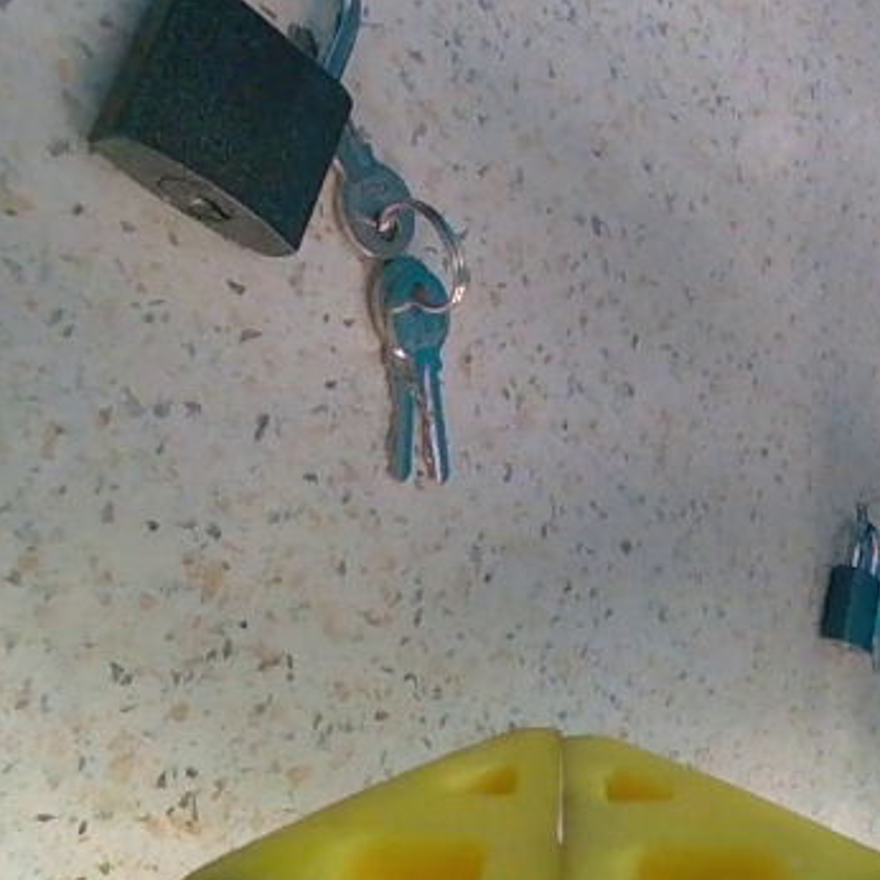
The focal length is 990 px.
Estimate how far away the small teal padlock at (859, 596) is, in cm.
34.3
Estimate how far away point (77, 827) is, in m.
0.134
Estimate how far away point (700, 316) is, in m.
0.257
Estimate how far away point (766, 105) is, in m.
0.283
